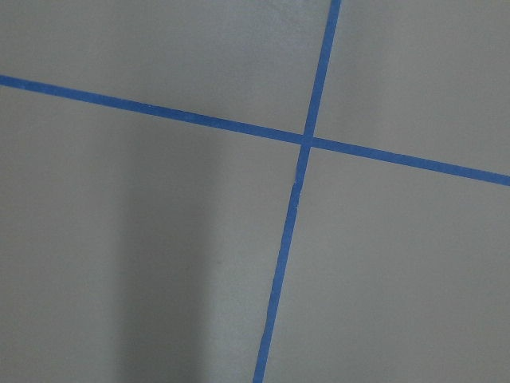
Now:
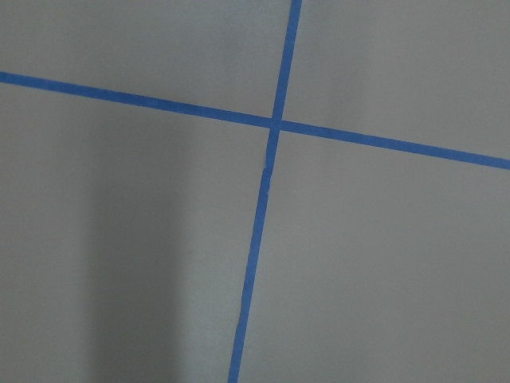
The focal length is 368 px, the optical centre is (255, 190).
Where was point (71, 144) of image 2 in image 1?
[111, 154]
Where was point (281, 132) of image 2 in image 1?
[312, 148]
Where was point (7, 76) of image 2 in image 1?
[55, 89]
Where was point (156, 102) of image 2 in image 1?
[193, 117]
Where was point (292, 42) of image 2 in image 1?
[326, 62]
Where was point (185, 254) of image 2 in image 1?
[214, 263]
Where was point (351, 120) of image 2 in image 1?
[381, 138]
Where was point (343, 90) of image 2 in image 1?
[374, 109]
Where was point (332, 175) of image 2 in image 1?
[361, 192]
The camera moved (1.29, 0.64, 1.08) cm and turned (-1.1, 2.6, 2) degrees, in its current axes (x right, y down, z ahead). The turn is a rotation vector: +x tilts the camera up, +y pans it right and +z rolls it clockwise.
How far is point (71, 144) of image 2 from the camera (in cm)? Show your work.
Match in image 1: (111, 154)
Lens distortion: small
Without the rotation = (111, 154) rotated by (1.1, -2.6, -2) degrees = (90, 152)
Shift in x = 90 - 71 = 19 px
Pixels from centre = 90 - 255 = -165 px
Depth = (focal length × move right - pixels from centre × move ahead) / shift = (368 × 1.29 - (-165) × 1.08) / 19 = (474.72 - (-178.2)) / 19 = 652.92 / 19 = 34.4 cm
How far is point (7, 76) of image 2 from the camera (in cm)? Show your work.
Match in image 1: (55, 89)
Lens distortion: small
Without the rotation = (55, 89) rotated by (1.1, -2.6, -2) degrees = (28, 86)
Shift in x = 28 - 7 = 21 px
Pixels from centre = 28 - 255 = -227 px
Depth = (focal length × move right - pixels from centre × move ahead) / shift = (368 × 1.29 - (-227) × 1.08) / 21 = (474.72 - (-245.16)) / 21 = 719.88 / 21 = 34.3 cm
